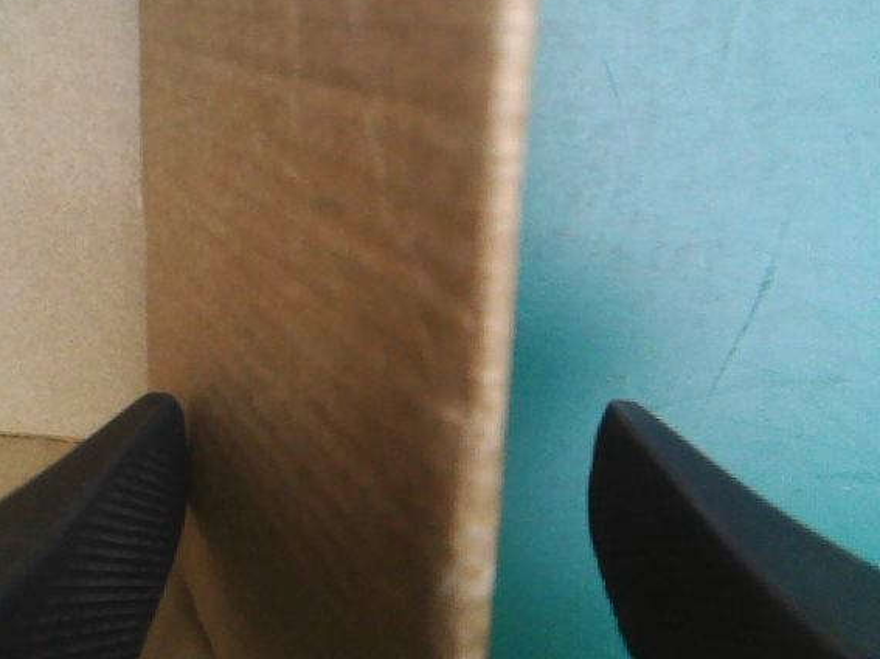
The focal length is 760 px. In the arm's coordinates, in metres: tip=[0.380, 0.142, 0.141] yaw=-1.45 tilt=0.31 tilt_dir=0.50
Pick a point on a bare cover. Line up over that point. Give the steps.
Bare cover: at (696, 146)
Where the gripper would land: (389, 452)
Offset right in the image ≈ 0.060 m
Offset up in the image ≈ 0.053 m
Image right, in the arm's axes = (cos(yaw), sin(yaw)) = (cos(-1.45), sin(-1.45)) = (0.121, -0.993)
Image up, in the arm's axes = (-sin(yaw), cos(yaw)) = (0.993, 0.121)
Move = offset right × image right + offset up × image up = 0.060 × (0.121, -0.993) + 0.053 × (0.993, 0.121) = (0.060, -0.053) m
Goal = tip + move = (0.380, 0.142) + (0.060, -0.053) = (0.440, 0.089) m
Distance to move = √(0.060² + (-0.053)²) = 0.080 m
Already lined up (within 0.02 m)? 0.080 ≥ 0.02, so no
